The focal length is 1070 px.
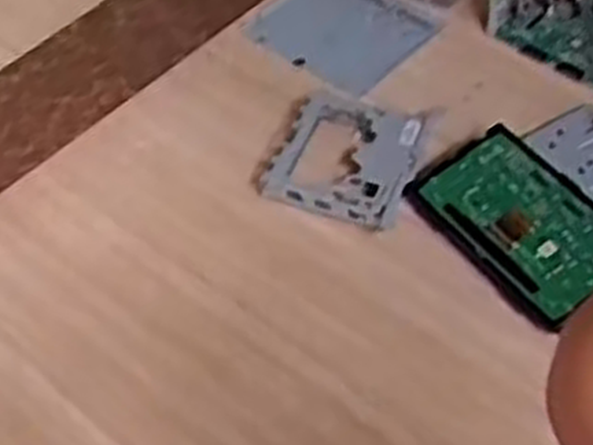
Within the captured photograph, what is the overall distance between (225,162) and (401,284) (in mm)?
232

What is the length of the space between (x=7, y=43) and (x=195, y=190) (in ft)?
1.03

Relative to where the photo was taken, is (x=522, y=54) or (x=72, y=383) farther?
(x=522, y=54)

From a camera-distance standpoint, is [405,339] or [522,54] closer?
[405,339]

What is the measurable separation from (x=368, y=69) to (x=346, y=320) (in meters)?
0.33

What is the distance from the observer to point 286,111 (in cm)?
110.7

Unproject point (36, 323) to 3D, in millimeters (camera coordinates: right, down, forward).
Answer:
(-238, 92, 968)

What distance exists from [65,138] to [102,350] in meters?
0.28

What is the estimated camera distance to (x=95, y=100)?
1.15 meters

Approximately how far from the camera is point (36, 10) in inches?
48.94

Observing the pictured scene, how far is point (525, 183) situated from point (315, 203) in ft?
0.65

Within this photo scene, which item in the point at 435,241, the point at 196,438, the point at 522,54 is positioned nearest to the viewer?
the point at 196,438

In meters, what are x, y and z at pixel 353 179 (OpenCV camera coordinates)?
(0.055, -0.042, 1.042)

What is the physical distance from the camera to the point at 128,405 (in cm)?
91.4

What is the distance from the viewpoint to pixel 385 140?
106.5 centimetres

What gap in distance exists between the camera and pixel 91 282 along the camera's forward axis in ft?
3.27

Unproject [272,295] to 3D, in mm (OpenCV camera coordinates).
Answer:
(-22, 67, 966)

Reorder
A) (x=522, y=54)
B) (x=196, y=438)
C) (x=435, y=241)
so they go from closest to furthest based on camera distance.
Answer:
(x=196, y=438), (x=435, y=241), (x=522, y=54)

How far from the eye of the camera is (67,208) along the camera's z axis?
1063 millimetres

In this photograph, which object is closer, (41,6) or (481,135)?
(481,135)

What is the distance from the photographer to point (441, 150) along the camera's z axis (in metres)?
1.06

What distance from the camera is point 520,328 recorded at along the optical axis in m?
0.95

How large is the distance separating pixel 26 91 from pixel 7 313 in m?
0.29
